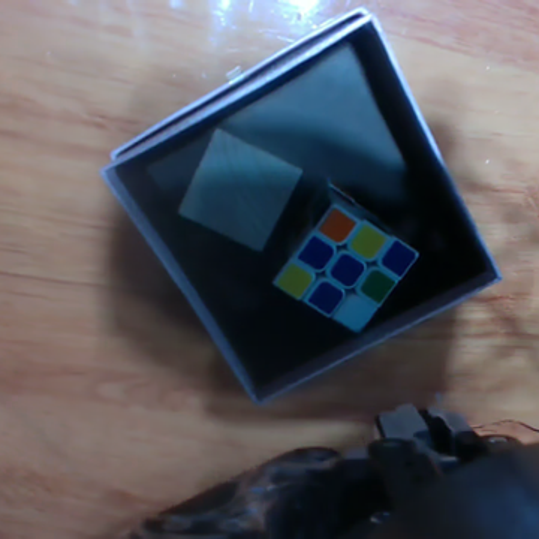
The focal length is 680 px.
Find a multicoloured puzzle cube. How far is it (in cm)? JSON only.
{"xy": [351, 261], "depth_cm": 35.0}
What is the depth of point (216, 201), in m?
0.344
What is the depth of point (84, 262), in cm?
41.0
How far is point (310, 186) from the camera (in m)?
0.400
